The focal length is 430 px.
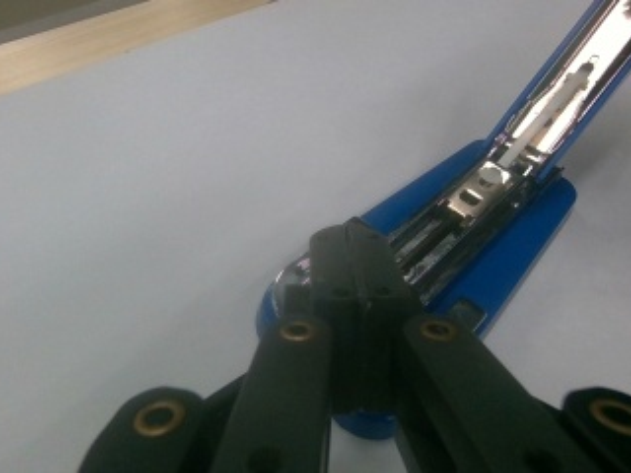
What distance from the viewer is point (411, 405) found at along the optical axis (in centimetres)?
7.3

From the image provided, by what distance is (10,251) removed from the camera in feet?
0.489

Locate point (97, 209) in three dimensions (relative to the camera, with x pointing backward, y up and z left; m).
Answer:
(-0.164, 0.010, 0.085)

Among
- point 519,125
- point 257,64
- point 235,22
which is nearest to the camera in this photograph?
point 519,125

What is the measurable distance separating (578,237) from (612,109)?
0.345ft

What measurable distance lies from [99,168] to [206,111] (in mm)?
58

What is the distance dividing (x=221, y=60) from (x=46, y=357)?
17.9 cm

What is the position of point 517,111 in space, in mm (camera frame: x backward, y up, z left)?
(-161, 47, -75)

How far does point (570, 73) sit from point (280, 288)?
13.1cm

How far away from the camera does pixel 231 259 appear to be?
0.154 meters

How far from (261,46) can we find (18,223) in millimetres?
163

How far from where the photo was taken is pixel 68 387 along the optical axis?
0.397 feet

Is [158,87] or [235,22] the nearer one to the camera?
[158,87]

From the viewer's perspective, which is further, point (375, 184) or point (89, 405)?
point (375, 184)

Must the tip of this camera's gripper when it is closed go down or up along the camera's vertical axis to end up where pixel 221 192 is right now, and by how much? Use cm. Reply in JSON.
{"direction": "up", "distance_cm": 2.6}

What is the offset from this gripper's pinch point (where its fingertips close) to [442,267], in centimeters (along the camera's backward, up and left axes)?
(-0.9, -0.1, -3.0)

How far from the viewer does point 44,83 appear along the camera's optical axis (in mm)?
214

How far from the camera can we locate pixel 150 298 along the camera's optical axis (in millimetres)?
141

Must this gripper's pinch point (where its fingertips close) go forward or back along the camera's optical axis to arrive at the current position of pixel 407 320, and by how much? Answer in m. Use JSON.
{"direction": "back", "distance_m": 0.035}

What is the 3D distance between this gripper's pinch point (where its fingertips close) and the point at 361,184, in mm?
76

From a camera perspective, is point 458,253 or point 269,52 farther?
point 269,52

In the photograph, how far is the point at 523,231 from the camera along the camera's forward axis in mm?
156

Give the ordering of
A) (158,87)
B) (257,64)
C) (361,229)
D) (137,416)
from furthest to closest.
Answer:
(257,64)
(158,87)
(361,229)
(137,416)

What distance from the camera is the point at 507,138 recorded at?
156 millimetres

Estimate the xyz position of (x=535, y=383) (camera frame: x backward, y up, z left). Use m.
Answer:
(-0.132, -0.045, -0.067)

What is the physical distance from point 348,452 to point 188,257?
83 millimetres

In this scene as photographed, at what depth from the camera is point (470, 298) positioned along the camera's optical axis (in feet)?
0.433
